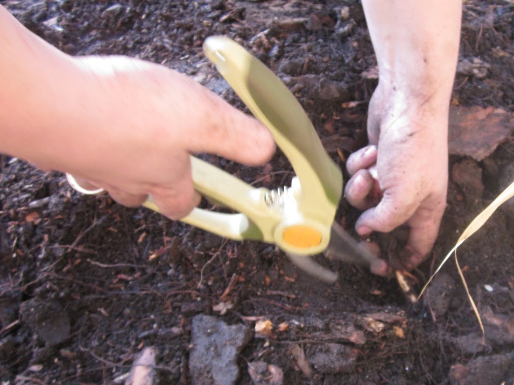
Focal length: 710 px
> From where this photo was taken, how far away is the pruning shears located at column 274, row 206? Roughly is fine.
463 mm
